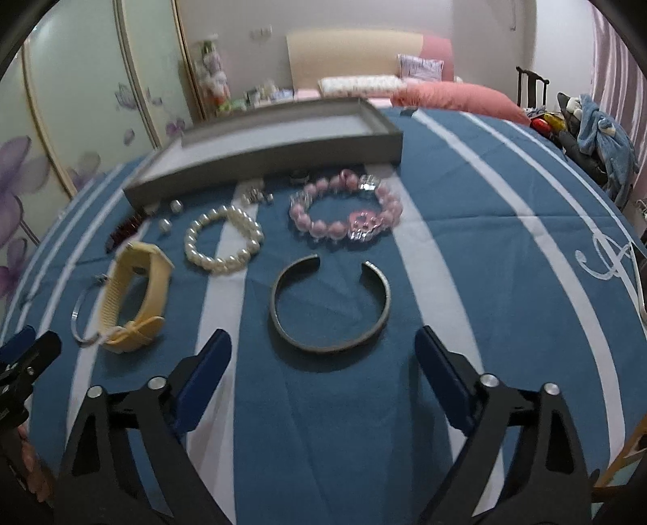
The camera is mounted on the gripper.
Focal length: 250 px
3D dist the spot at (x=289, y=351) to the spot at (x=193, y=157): 32 centimetres
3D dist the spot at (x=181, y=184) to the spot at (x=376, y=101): 157 centimetres
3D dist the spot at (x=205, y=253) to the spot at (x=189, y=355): 8 centimetres
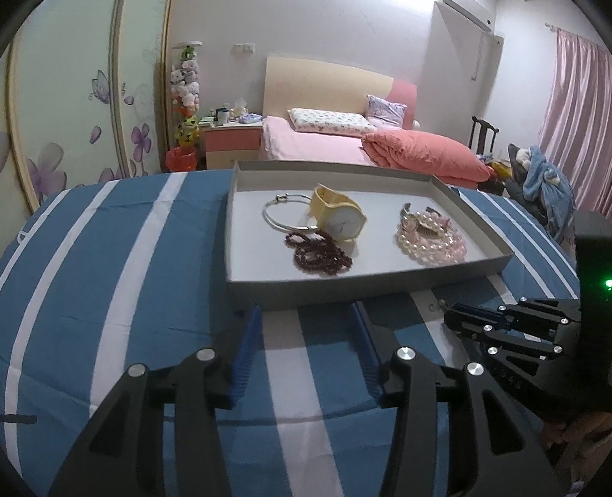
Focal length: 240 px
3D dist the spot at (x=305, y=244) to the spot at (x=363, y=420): 15 centimetres
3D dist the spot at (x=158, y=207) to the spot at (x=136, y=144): 143 centimetres
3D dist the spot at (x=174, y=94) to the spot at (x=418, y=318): 203 centimetres
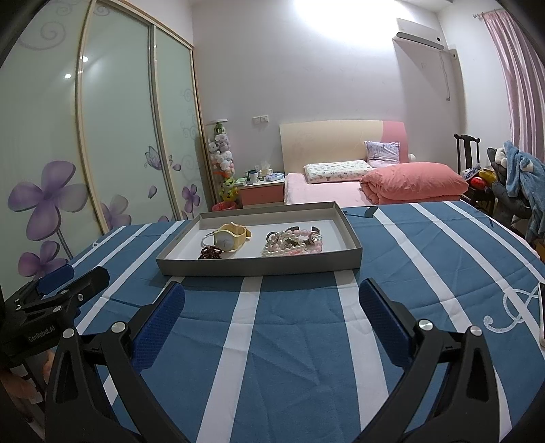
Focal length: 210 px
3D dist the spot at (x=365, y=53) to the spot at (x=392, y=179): 175 centimetres
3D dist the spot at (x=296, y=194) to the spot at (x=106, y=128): 141 centimetres
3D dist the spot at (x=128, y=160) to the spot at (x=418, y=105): 290 centimetres
